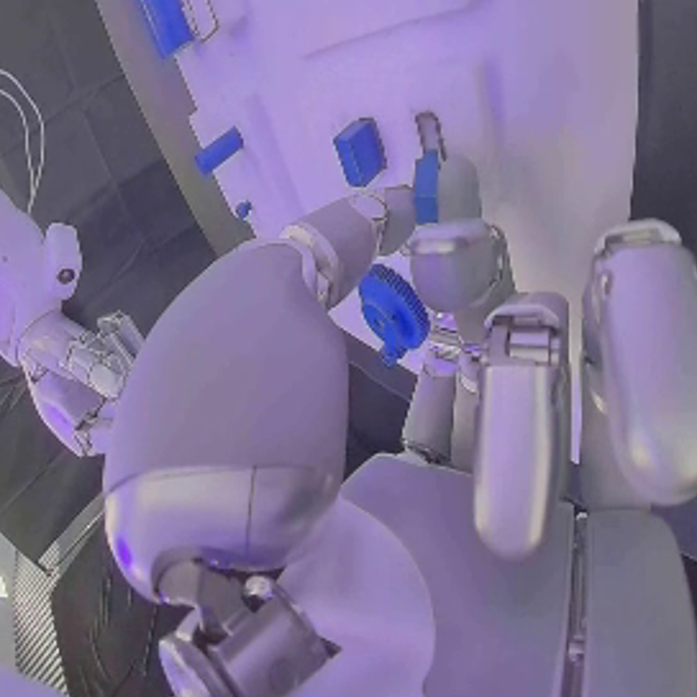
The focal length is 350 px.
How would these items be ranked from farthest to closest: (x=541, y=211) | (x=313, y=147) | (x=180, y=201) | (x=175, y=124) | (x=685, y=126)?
(x=180, y=201)
(x=175, y=124)
(x=313, y=147)
(x=541, y=211)
(x=685, y=126)

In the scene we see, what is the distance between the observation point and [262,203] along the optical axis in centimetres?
29.2

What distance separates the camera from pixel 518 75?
0.087 metres

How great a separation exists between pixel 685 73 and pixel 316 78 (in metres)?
0.162

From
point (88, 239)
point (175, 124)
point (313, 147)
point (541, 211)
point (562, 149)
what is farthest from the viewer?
point (88, 239)

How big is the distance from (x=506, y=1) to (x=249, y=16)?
0.158 metres

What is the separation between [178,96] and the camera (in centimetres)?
35.3

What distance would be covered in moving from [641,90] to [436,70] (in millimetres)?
69

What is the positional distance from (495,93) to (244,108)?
0.604ft

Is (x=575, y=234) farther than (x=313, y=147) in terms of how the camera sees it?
No

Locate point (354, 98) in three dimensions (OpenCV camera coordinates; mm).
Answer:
(1, -92, 143)

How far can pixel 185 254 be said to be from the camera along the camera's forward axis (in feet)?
4.007

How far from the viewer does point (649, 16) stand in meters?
0.050

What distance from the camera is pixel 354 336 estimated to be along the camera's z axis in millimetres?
364

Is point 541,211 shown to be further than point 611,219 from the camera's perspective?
Yes

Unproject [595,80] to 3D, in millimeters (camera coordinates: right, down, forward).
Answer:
(72, -60, 71)

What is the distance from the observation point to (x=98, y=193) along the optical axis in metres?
0.871

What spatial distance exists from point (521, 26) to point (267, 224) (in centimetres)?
26.7

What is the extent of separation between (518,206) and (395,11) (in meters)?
0.077

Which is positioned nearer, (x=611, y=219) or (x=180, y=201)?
(x=611, y=219)

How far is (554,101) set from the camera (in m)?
0.084

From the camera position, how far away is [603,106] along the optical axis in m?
0.074

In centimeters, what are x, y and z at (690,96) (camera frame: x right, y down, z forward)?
(9.5, -5.2, 5.4)
